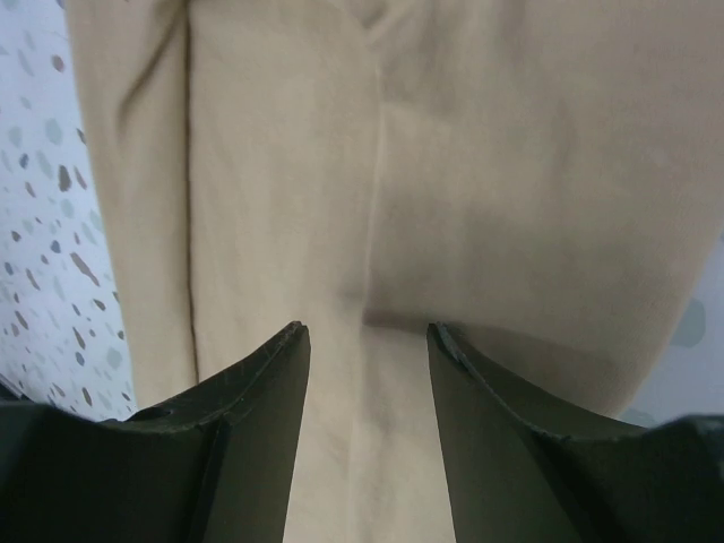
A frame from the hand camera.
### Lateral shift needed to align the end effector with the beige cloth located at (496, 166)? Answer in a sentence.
I'd say 3.5 centimeters to the right.

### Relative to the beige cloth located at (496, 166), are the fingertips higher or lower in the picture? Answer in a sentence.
The fingertips are lower in the picture.

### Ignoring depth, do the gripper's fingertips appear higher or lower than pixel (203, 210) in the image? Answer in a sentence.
In the image, the gripper's fingertips appear lower than pixel (203, 210).

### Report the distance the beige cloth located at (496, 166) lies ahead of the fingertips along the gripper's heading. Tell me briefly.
1.9 centimeters or so.

